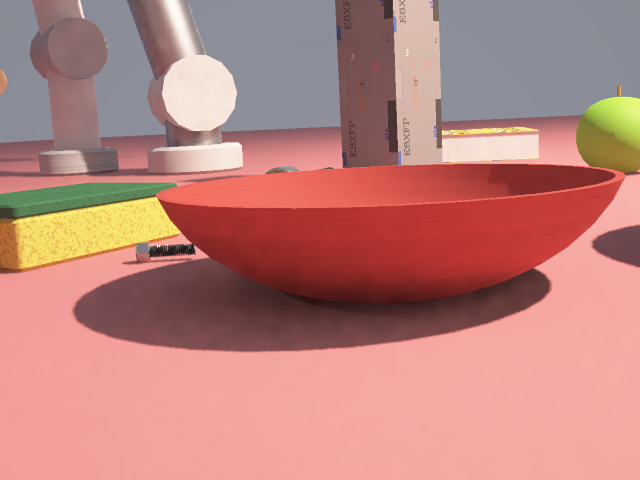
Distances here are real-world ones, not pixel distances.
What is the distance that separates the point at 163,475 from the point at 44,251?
0.242 metres

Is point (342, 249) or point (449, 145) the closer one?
point (342, 249)

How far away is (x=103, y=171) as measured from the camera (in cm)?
110.5

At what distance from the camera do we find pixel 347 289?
23.8 cm

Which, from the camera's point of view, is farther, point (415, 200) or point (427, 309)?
point (415, 200)

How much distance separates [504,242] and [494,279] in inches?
1.02

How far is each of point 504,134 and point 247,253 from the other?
2.487 ft

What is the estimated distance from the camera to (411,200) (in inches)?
14.10

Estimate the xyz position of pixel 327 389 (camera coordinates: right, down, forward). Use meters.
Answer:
(0.002, 0.034, 0.179)

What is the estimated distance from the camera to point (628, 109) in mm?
655

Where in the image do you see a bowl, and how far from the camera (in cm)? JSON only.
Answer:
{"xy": [392, 234], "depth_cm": 21.2}

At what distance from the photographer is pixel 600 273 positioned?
0.287 m

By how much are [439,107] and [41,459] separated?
65.3 centimetres

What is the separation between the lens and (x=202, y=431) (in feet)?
0.519

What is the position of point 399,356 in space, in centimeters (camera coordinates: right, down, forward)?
(2.0, 3.0, 20.1)

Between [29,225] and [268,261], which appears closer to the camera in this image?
[268,261]

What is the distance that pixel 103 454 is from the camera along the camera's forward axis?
0.149 m

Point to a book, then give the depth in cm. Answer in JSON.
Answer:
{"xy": [490, 144], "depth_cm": 94.5}

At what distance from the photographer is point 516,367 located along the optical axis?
0.187m
